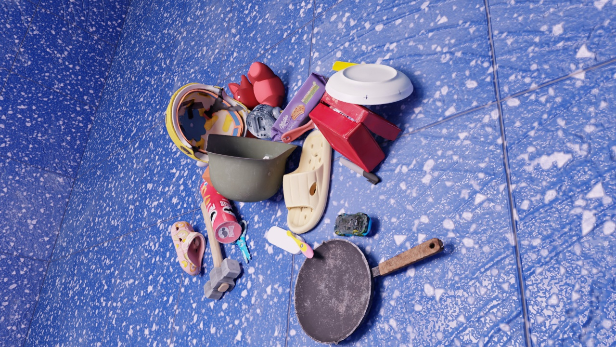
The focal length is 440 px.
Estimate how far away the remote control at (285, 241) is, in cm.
105.4
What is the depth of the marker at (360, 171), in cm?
95.8
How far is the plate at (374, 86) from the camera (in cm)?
91.9
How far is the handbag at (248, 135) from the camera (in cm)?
129.1
